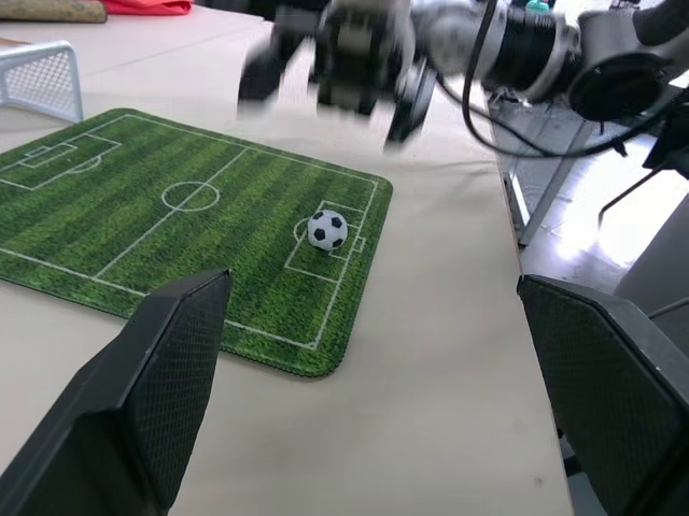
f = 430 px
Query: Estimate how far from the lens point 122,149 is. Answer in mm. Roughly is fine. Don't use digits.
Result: Two hundred eighty-four millimetres.
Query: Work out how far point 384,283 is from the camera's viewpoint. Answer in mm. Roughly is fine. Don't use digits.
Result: Two hundred twenty-six millimetres.
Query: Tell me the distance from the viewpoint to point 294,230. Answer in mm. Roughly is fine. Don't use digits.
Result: Two hundred forty-five millimetres.
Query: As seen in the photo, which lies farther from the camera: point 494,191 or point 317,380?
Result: Point 494,191.
